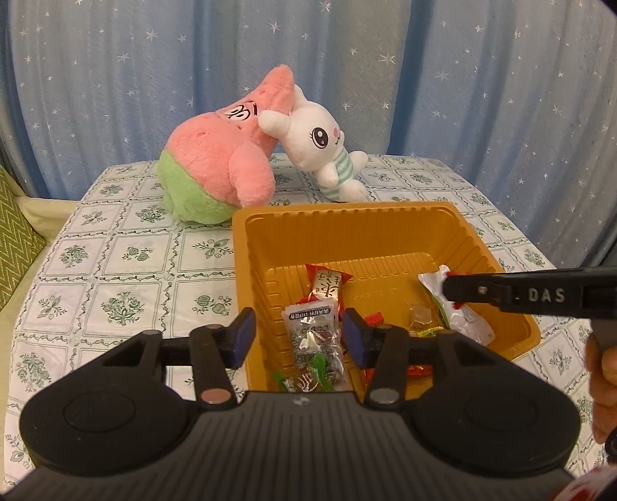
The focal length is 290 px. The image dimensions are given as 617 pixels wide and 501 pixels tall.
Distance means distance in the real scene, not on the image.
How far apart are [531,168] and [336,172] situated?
2.329ft

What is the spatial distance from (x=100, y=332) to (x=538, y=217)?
1333 millimetres

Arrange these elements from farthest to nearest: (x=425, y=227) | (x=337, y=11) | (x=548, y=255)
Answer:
(x=548, y=255) > (x=337, y=11) > (x=425, y=227)

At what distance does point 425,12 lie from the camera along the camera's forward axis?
469 millimetres

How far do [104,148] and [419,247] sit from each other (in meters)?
0.873

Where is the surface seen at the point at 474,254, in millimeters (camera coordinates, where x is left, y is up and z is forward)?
(-202, -12, 292)

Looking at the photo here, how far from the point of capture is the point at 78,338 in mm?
219

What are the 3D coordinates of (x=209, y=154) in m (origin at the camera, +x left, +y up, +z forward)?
(0.107, 0.104, 0.313)

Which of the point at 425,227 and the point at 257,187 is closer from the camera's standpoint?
the point at 257,187

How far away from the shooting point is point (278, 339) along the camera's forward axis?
257mm

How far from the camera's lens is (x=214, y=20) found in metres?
0.530

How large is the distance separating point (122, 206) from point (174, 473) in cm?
45.4

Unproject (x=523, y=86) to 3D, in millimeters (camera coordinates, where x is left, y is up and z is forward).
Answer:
(-612, 436, 521)

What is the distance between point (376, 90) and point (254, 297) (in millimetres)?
522

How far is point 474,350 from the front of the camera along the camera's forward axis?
76 millimetres

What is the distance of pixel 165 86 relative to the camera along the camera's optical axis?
0.591m

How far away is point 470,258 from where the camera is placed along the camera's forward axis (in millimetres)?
296

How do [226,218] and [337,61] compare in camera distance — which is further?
[337,61]

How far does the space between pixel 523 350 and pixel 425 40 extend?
2.223 ft

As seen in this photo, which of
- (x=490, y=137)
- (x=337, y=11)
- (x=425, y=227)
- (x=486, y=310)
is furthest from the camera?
(x=490, y=137)

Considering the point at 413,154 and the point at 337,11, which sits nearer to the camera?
the point at 337,11

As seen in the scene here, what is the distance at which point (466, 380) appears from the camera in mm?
60

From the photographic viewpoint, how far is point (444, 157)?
69.6 centimetres
